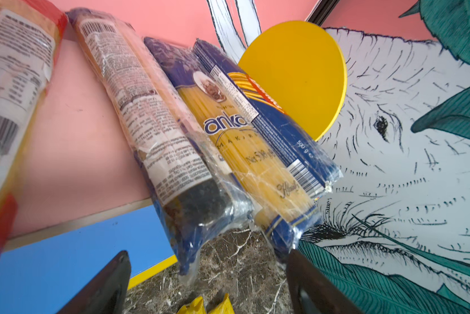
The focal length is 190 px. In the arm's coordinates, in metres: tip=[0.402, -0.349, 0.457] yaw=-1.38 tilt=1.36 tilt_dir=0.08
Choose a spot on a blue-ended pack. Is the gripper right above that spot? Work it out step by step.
Blue-ended pack: at (312, 168)
Going straight down, the gripper lands at: (199, 267)
Offset right in the image ≈ 0.122 m
Offset up in the image ≈ 0.106 m
Image right, in the arm's axes = (cos(yaw), sin(yaw)) = (cos(-1.38), sin(-1.38)) = (0.190, -0.982)
Image up, in the arm's axes = (-sin(yaw), cos(yaw)) = (0.982, 0.190)
Move = offset right * image right + offset up * image up = 0.122 * (0.190, -0.982) + 0.106 * (0.982, 0.190) = (0.127, -0.100) m
Goal = tip + move = (0.402, -0.349) + (0.127, -0.100) = (0.529, -0.449) m
Length of the move = sqrt(0.127^2 + (-0.100)^2) = 0.162 m
Lined up (within 0.02 m)? 0.162 >= 0.02, so no
